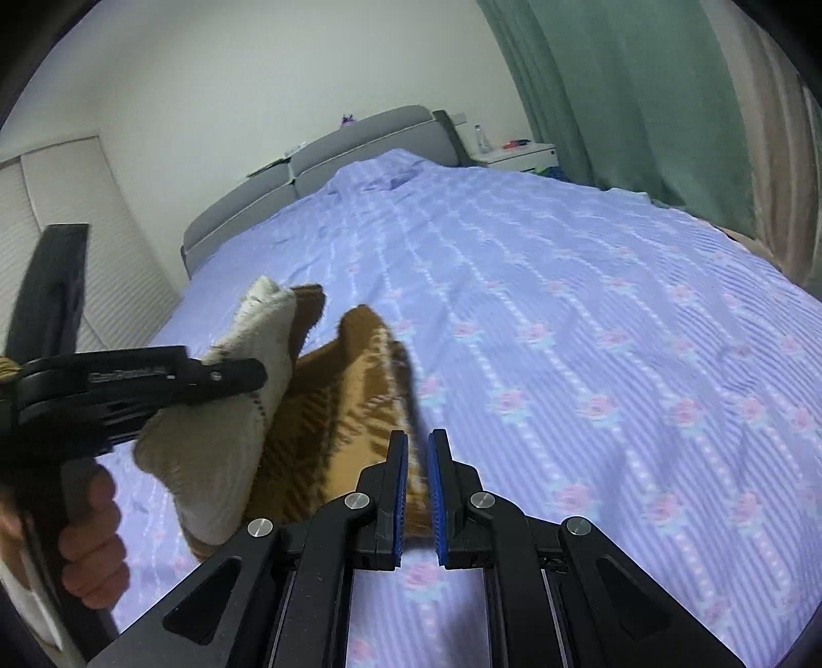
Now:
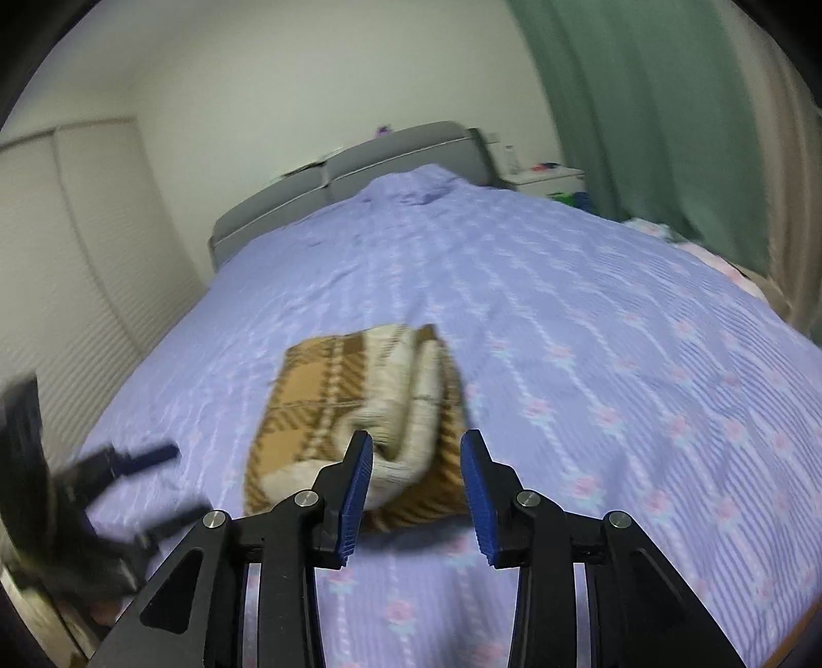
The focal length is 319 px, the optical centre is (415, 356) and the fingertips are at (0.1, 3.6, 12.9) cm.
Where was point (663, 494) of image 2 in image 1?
[672, 498]
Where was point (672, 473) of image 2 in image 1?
[681, 470]
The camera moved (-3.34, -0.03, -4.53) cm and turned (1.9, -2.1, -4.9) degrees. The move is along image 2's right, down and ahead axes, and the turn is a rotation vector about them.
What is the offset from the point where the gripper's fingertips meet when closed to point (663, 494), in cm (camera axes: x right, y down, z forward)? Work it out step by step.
Same point in image 1: (672, 498)
Lens distortion: too large to triangulate
Depth by eye: about 16.8 cm
Right of the camera: about 18.7 cm
Down from the camera: about 10.4 cm
From the fingertips = (right, down, depth) - fingertips = (18.7, 10.4, 16.8) - (0.1, 3.6, 12.9) = (18.6, 6.8, 3.9) cm
Is that point where the fingertips would close? no
